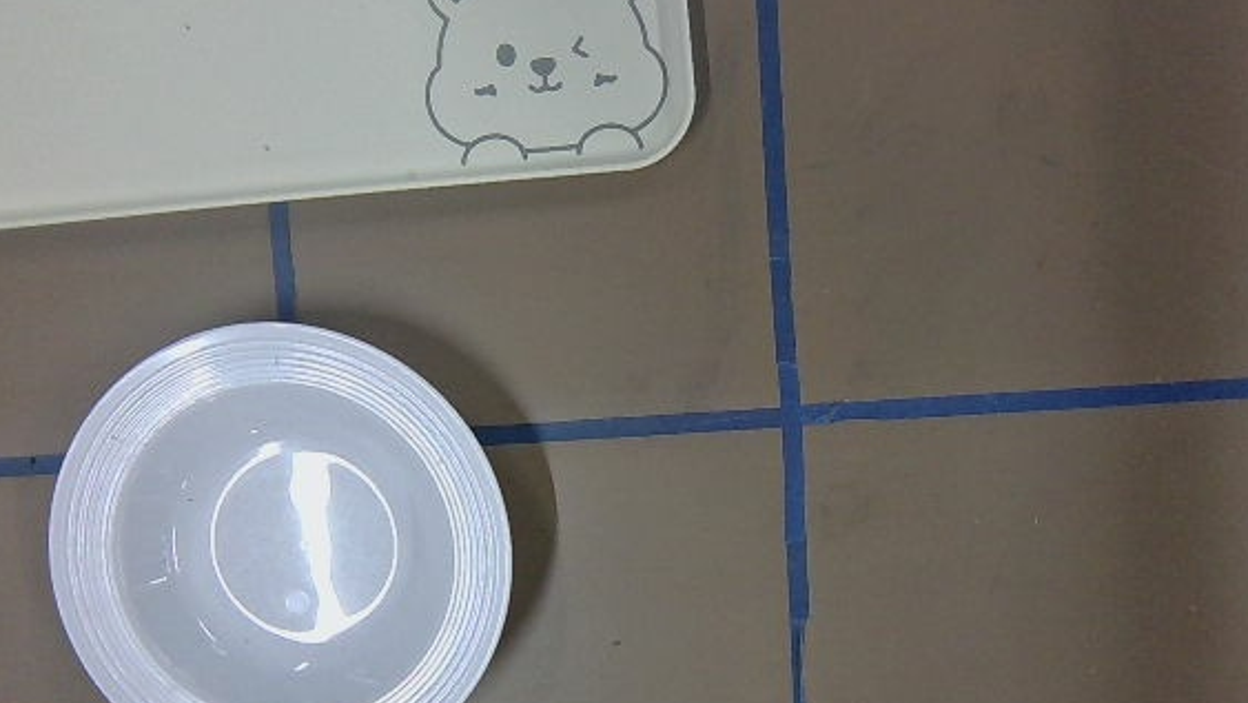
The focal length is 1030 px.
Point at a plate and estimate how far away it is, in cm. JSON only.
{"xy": [280, 526], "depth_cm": 51.6}
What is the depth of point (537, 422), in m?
0.51
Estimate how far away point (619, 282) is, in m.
0.50
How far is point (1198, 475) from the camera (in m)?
0.51
